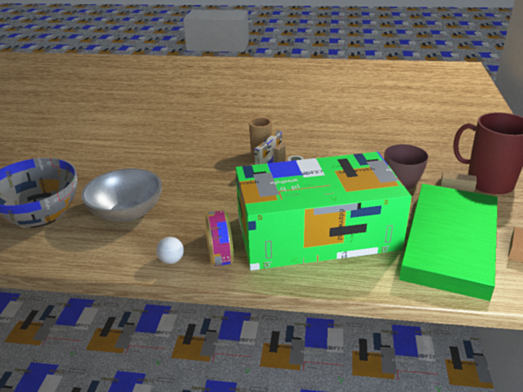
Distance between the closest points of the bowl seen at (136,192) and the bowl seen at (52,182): 14 mm
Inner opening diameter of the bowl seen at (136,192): 131 mm
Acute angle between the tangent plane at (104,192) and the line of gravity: 39°
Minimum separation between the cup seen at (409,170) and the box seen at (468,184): 32 mm
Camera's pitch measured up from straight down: 56°
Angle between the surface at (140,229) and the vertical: 90°
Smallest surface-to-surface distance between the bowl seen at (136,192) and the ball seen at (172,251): 85 mm
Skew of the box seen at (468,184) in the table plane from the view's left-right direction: 17°
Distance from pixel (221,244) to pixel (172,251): 86 mm
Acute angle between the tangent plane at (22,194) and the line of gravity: 37°
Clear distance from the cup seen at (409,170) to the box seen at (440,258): 22 mm
